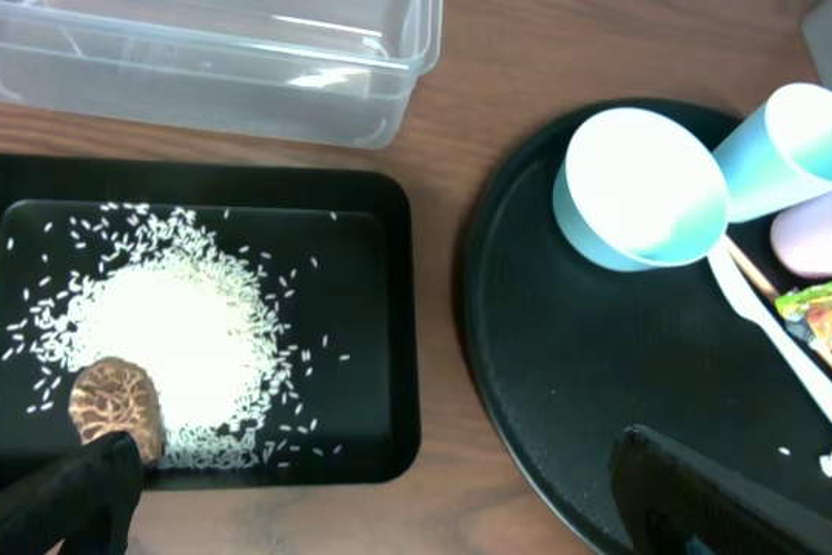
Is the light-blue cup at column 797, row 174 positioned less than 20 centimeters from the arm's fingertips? No
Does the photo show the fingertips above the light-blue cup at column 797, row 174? No
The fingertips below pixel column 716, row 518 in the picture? No
